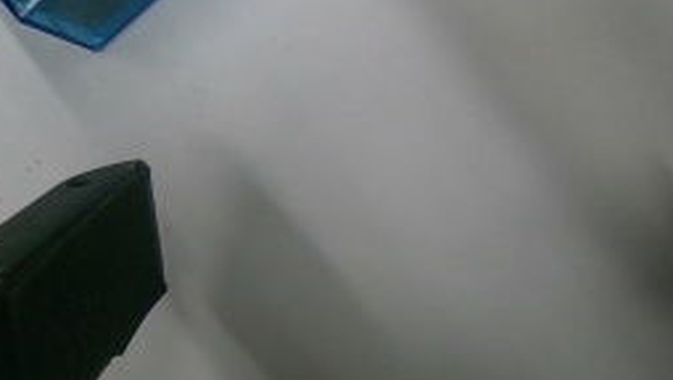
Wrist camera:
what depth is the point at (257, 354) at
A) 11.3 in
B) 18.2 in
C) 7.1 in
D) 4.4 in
D

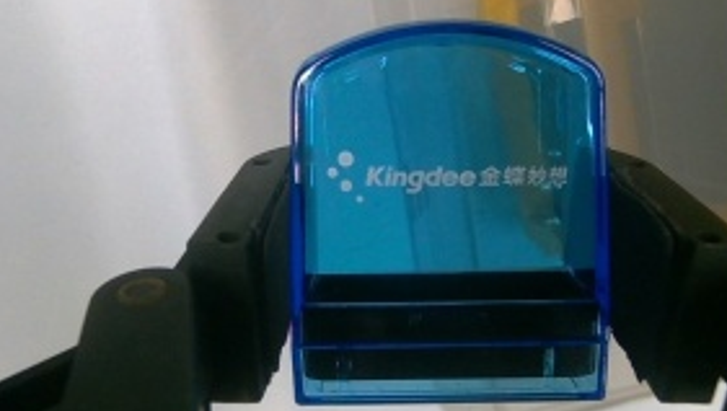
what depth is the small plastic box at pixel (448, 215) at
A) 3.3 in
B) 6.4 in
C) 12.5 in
A

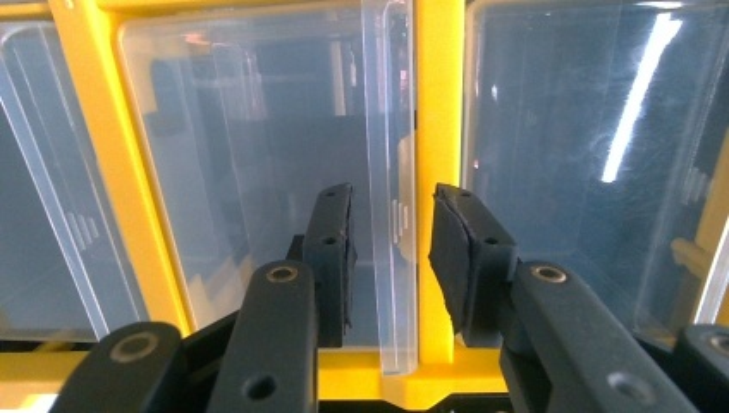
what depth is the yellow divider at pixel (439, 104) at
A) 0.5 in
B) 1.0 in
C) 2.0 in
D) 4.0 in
D

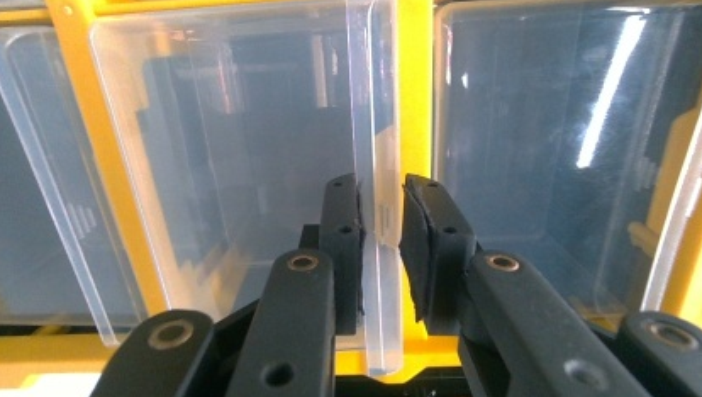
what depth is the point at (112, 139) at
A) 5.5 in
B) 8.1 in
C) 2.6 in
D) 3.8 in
D

